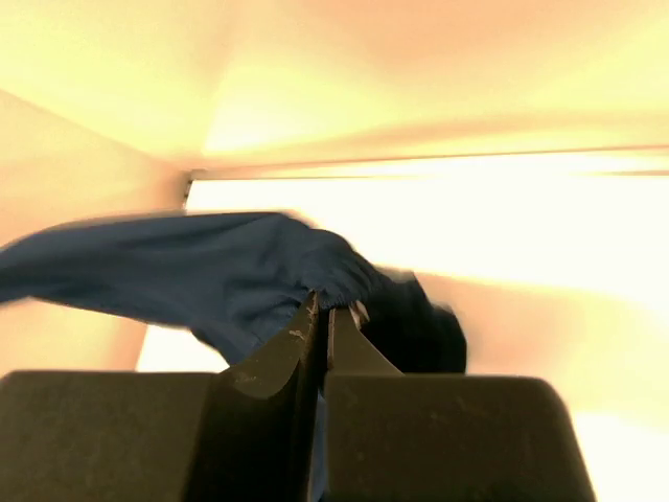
Looking through the camera, the point at (545, 286) is about 0.379 m away.
The z-distance from the camera to the point at (517, 329) is 0.384 m.
From the lens, the point at (54, 157) is about 0.681 m away.
The range offset of the point at (424, 183) beyond the point at (580, 256) is 0.119 m.
The camera sees the point at (117, 45) at a depth of 0.389 m.
